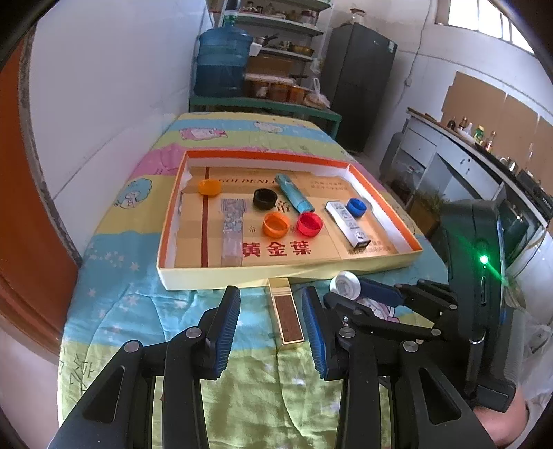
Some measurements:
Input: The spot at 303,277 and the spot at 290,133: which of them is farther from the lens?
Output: the spot at 290,133
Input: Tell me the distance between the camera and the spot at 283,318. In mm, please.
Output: approximately 159mm
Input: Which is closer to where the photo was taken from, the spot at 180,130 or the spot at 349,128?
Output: the spot at 180,130
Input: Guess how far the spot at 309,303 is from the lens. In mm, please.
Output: approximately 103mm
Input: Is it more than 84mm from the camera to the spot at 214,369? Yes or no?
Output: no
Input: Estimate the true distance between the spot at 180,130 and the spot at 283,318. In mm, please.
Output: approximately 530mm
